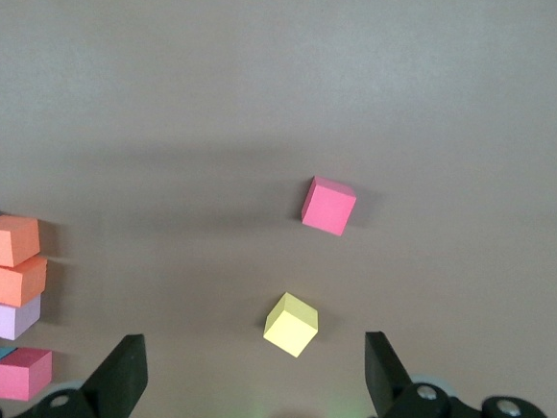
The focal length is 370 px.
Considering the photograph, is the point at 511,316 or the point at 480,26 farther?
the point at 511,316

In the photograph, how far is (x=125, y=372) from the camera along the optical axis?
132 millimetres

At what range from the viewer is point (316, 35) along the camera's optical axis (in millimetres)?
509

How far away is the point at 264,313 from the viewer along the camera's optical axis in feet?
2.081

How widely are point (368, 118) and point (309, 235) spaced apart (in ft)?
0.653

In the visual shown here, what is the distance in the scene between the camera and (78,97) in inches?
21.88

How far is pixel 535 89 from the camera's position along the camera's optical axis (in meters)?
0.507

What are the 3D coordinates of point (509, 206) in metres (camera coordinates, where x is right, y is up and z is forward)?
(0.349, 0.004, 0.555)

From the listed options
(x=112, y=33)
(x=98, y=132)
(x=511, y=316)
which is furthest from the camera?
(x=511, y=316)

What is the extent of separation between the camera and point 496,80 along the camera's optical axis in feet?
1.664

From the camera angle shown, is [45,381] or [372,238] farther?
[45,381]

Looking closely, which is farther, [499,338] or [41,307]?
[41,307]

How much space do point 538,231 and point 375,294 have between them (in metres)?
0.267

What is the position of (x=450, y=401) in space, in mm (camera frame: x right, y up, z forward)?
(48, -53, 102)

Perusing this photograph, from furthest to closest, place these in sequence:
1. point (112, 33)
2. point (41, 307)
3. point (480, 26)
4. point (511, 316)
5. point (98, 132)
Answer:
point (41, 307)
point (511, 316)
point (98, 132)
point (112, 33)
point (480, 26)

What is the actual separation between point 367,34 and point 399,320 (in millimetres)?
449

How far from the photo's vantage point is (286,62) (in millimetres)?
521

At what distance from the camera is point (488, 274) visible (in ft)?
1.927

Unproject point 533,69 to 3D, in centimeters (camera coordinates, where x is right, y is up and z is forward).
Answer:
(35.0, 19.1, 50.0)

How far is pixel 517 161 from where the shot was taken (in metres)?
0.536

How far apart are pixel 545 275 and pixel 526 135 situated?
0.227 meters

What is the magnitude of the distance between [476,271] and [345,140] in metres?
0.298

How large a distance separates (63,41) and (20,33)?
0.212ft
